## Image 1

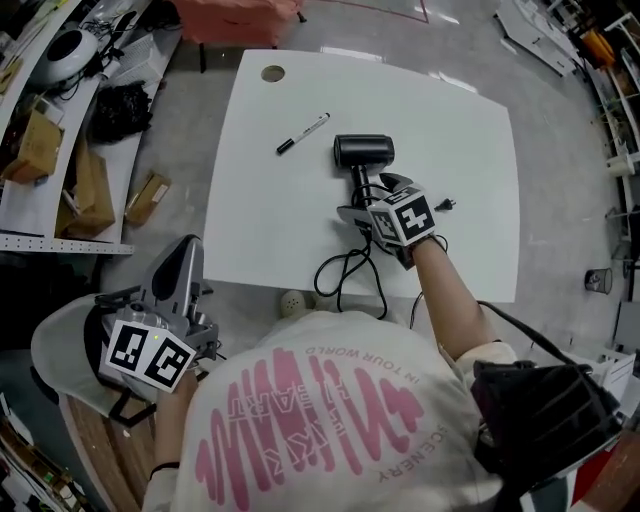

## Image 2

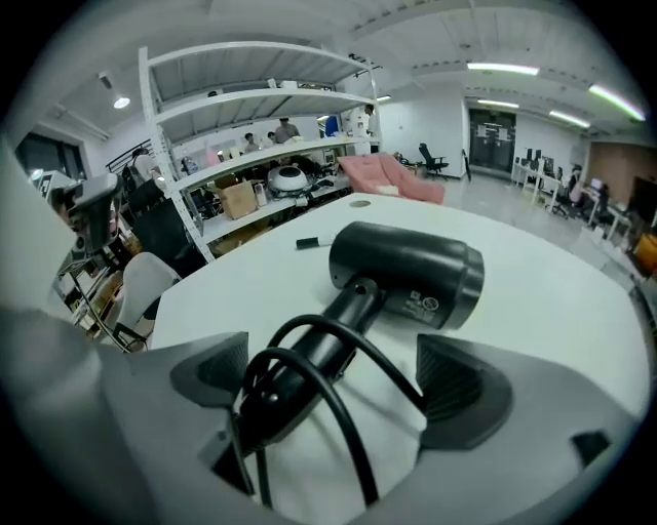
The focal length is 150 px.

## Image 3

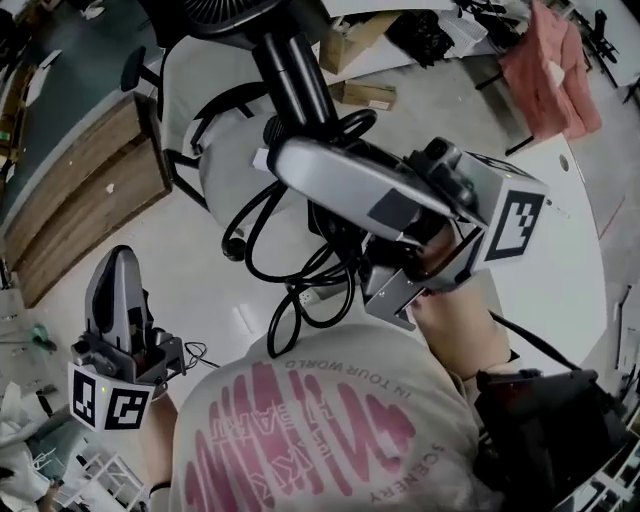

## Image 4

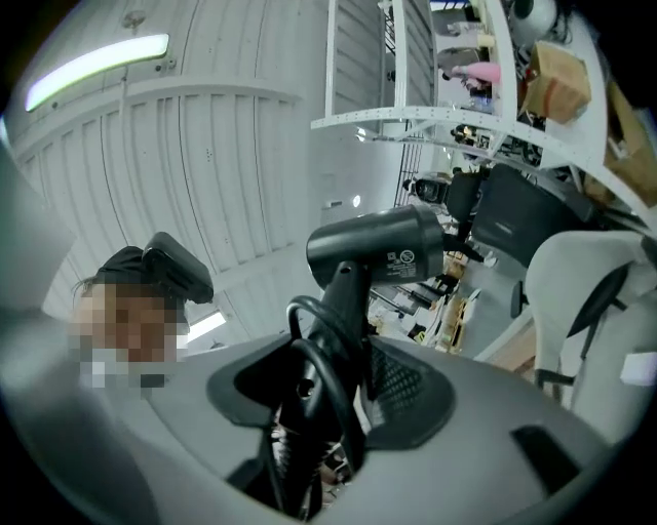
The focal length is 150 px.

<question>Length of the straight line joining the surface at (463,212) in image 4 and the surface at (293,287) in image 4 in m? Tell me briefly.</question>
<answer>Best guess: 2.391 meters.</answer>
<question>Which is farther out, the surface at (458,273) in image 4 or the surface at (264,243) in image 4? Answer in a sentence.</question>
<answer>That would be the surface at (458,273) in image 4.</answer>
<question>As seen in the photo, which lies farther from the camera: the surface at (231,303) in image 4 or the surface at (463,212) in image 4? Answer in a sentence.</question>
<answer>The more distant is the surface at (231,303) in image 4.</answer>
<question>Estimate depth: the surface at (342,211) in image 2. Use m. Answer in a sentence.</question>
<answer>I'd estimate 0.359 meters.</answer>
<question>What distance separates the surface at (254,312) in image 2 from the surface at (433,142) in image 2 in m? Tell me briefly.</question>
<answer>Close to 5.254 meters.</answer>
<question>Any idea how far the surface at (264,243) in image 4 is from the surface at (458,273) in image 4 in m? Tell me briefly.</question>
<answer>Around 5.062 meters.</answer>
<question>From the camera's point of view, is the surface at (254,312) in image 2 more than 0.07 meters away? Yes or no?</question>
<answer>yes</answer>
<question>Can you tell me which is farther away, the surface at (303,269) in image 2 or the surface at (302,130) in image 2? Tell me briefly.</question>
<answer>Looks like the surface at (302,130) in image 2.</answer>
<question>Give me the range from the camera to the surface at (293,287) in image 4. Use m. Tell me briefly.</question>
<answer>Around 2.516 meters.</answer>
